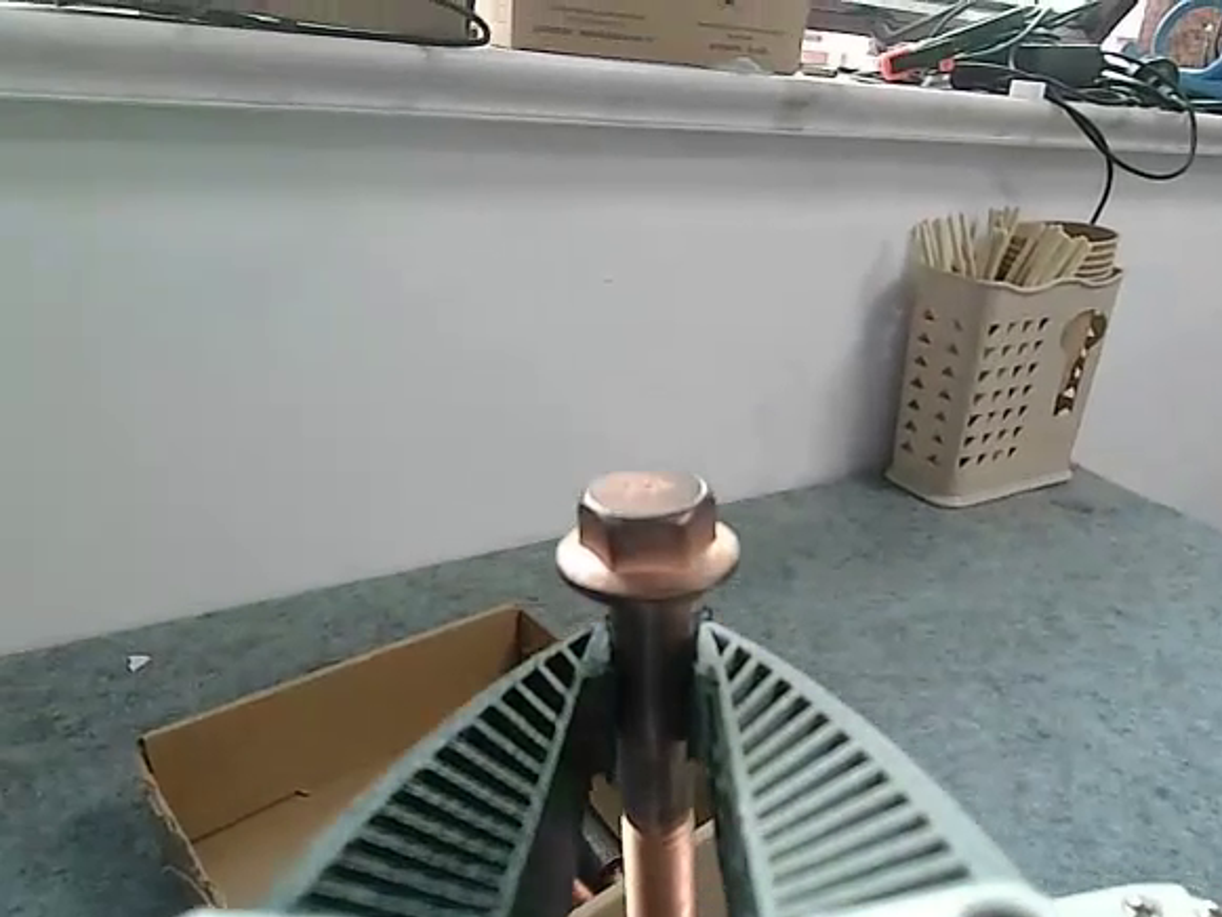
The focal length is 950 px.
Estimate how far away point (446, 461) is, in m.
0.524
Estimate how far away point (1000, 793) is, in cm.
40.7
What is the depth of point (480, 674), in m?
0.411
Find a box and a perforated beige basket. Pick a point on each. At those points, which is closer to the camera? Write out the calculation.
Box: pixel (703, 32), depth ~ 51.7 cm
Perforated beige basket: pixel (1002, 358), depth ~ 63.5 cm
Depths: 51.7 < 63.5
Closer to the camera: box
